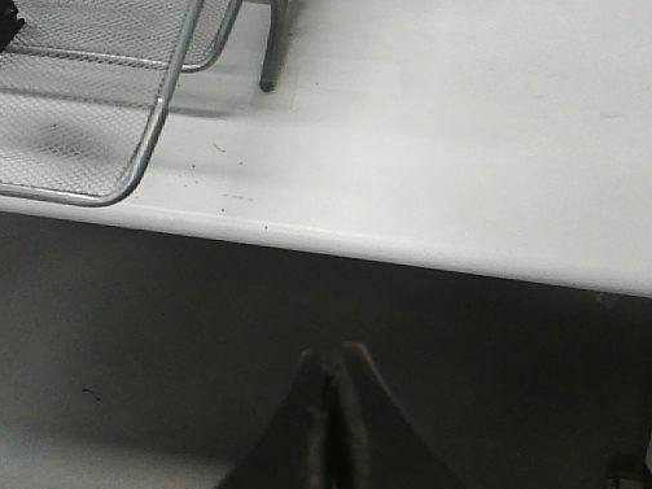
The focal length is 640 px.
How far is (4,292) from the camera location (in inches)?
47.41

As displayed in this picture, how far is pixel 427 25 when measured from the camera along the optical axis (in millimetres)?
487

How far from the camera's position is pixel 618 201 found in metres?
0.414

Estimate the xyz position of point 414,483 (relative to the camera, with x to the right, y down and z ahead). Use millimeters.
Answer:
(10, 26, 71)

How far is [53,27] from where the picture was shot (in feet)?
1.594

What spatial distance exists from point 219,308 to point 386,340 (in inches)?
12.10

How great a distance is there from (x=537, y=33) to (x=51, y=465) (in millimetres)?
1001

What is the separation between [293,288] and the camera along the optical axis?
1168mm

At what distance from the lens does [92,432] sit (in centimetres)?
109.4

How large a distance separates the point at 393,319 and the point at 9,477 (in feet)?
2.251

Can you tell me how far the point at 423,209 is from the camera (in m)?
0.415

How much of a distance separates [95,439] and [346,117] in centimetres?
86.1

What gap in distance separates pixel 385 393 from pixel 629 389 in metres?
1.092

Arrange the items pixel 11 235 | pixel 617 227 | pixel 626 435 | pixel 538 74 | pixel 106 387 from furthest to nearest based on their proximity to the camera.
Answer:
pixel 11 235, pixel 106 387, pixel 626 435, pixel 538 74, pixel 617 227

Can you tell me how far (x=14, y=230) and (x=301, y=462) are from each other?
1.319 meters

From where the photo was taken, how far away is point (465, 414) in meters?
1.056

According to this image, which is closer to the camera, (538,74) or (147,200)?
(147,200)

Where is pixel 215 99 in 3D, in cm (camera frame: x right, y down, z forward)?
(-7.9, -10.5, 45.7)

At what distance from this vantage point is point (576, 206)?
41.4 centimetres

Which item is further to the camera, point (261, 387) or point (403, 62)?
point (261, 387)

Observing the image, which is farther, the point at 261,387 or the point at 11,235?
the point at 11,235

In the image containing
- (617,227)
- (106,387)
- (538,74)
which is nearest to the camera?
(617,227)

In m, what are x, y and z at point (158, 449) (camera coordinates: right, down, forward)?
(-0.277, 0.338, 1.074)
